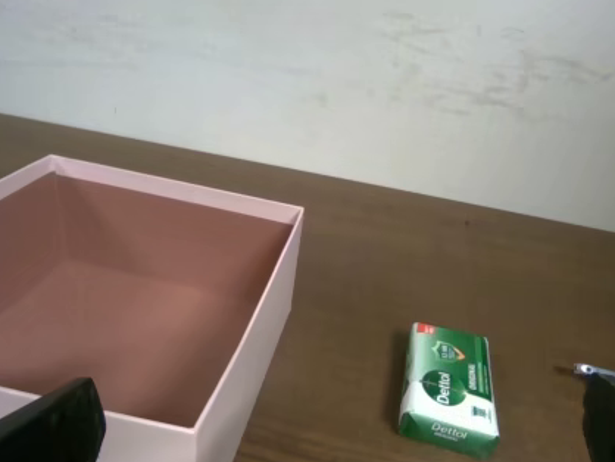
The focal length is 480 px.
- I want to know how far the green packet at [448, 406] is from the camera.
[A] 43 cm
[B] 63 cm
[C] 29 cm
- [C]
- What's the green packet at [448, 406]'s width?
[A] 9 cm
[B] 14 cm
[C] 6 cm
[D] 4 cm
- [C]
